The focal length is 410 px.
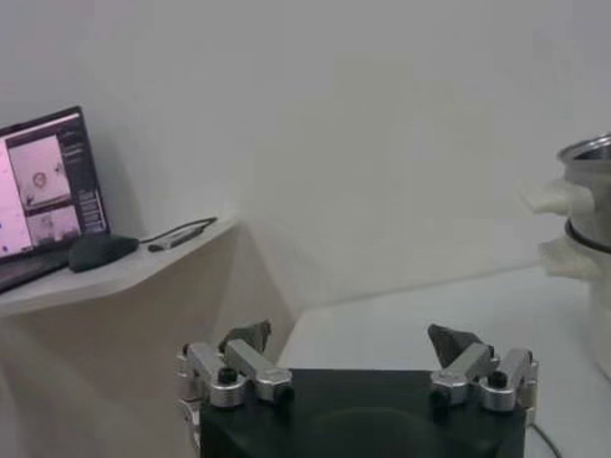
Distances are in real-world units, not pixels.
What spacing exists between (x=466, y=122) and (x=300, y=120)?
282 millimetres

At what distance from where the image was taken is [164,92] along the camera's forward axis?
77.1 centimetres

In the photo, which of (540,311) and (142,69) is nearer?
(540,311)

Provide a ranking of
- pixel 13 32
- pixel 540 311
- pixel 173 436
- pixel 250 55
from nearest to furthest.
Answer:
pixel 540 311 < pixel 250 55 < pixel 13 32 < pixel 173 436

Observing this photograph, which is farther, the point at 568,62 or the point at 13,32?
the point at 13,32

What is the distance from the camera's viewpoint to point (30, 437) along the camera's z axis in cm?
102.9

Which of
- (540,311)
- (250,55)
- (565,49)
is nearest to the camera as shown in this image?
(540,311)

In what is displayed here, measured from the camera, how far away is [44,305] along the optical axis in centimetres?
49.0

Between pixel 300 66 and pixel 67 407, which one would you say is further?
pixel 67 407

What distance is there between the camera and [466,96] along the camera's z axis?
2.143 feet

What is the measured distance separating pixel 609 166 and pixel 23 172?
36.02 inches

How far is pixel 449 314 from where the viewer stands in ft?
1.985

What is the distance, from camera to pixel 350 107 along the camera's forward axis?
699 mm

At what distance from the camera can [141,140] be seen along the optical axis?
0.801 metres

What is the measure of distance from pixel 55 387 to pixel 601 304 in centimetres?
109.0

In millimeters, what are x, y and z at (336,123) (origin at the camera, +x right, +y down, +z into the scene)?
(55, -182, 710)

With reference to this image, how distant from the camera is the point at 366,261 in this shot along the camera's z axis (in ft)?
2.460

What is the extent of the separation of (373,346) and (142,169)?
551 millimetres

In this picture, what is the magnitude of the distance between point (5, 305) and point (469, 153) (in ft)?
2.247

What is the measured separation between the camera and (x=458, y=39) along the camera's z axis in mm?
638

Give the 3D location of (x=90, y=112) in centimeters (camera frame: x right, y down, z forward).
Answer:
(-41.1, -22.3, 81.3)

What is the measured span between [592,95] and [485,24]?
20.3 cm

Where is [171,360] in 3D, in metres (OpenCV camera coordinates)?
(-0.285, 0.280, 0.892)
